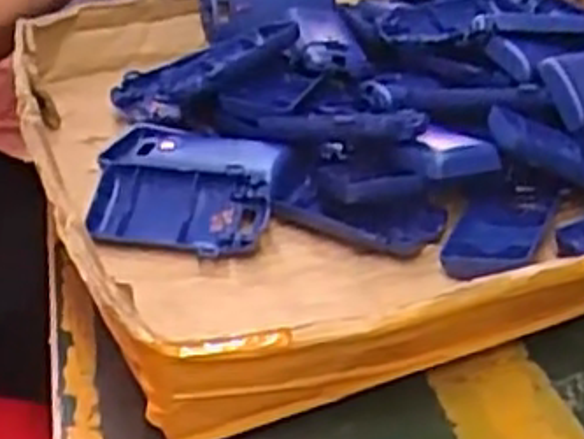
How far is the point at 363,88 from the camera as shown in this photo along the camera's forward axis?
0.62 metres

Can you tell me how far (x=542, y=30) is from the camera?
0.57 meters

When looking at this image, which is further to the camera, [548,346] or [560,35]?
[560,35]

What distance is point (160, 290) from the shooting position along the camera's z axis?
51.3 cm

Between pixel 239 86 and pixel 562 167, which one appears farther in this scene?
pixel 239 86

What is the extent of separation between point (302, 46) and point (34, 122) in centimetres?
16.5

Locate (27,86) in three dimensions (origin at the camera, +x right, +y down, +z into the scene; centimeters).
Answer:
(-14.7, -7.4, 59.7)

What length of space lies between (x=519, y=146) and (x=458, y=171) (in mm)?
33

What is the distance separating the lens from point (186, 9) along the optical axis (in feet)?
2.29

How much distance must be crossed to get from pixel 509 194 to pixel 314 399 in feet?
0.59

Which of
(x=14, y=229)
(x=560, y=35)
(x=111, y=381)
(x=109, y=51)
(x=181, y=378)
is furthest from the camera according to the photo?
(x=14, y=229)

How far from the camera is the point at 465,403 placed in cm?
44.2

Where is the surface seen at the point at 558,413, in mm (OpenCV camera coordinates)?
(109, 79, 432)

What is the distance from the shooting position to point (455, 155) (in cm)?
50.9

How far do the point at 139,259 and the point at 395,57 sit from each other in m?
0.20

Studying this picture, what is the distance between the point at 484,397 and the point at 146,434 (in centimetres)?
14.0

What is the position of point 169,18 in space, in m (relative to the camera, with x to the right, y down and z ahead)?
(-0.080, -0.131, 0.695)

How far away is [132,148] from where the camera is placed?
58.1cm

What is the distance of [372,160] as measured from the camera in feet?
1.80

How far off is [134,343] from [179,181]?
15.3 centimetres

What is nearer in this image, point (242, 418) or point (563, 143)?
point (242, 418)

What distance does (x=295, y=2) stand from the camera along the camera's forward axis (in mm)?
690

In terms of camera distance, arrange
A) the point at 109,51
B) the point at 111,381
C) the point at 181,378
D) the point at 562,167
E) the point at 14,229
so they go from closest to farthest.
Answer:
the point at 181,378 → the point at 111,381 → the point at 562,167 → the point at 109,51 → the point at 14,229
